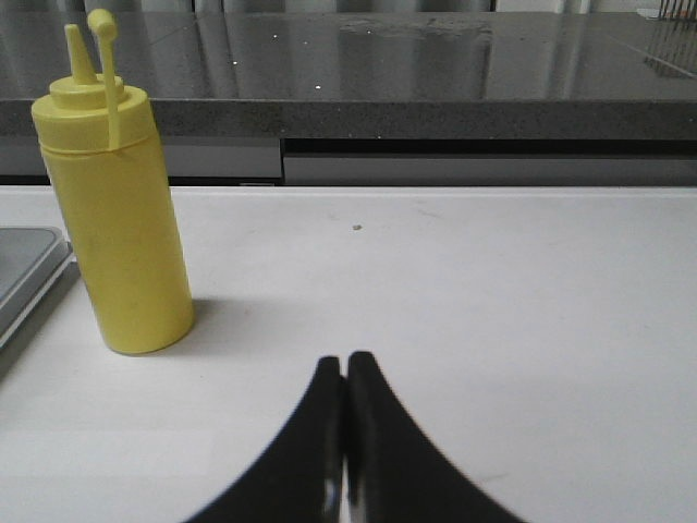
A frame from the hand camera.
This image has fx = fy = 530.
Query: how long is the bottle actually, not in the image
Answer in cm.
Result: Roughly 19.9 centimetres at its longest.
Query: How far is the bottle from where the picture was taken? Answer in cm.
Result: The depth is 28.0 centimetres.
